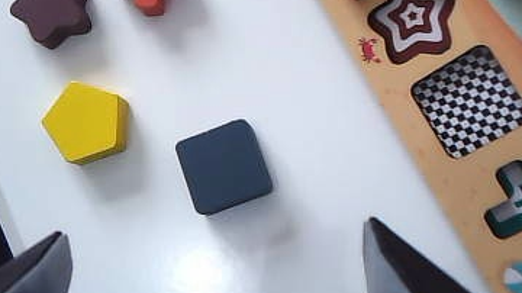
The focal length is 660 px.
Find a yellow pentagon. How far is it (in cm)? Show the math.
Pixel: (86, 122)
Opposite edges: (48, 112), (124, 139)
Apparent size = √((124 − 48)² + (139 − 112)²) = 81 px
Actual size ≈ 3.5 cm
Distance = focal length × actual size / apparent size = 660 × 3.5 / 81 = 28.5 cm
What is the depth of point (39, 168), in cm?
28.9
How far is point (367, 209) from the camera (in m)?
0.267
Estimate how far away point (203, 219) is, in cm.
27.5
